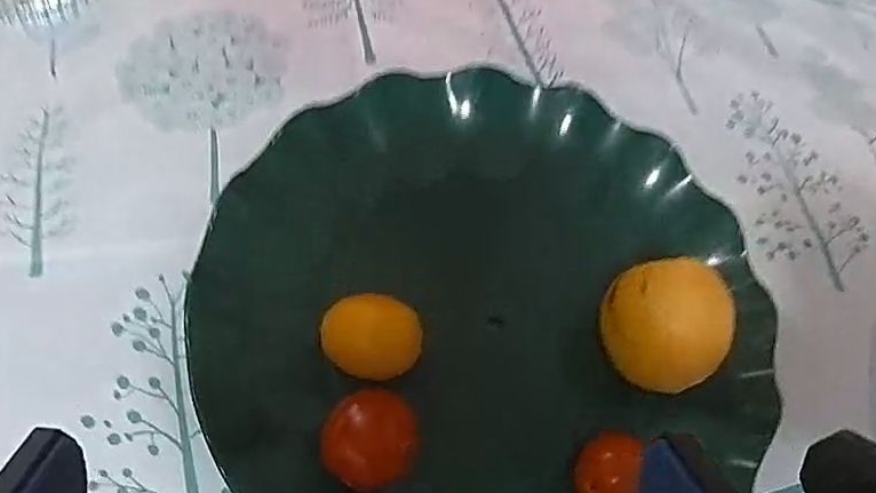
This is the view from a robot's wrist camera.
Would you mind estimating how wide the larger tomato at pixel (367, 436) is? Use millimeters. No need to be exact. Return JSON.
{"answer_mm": 35}

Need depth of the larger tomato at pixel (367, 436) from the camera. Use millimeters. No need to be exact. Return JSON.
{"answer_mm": 229}

